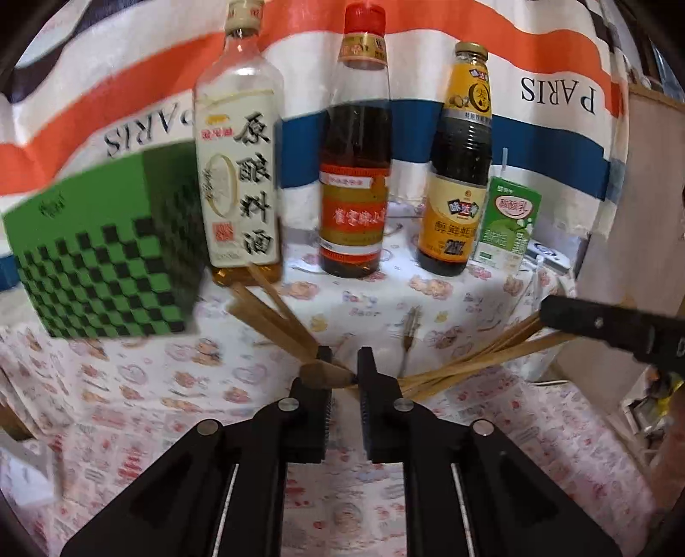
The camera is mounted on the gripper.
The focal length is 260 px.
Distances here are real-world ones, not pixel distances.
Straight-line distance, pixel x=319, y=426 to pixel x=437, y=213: 218mm.
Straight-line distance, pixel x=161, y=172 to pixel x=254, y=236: 91mm.
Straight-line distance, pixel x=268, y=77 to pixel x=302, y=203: 120mm.
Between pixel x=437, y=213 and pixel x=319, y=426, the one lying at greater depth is pixel x=437, y=213.
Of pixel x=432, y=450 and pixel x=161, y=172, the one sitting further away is pixel x=161, y=172.
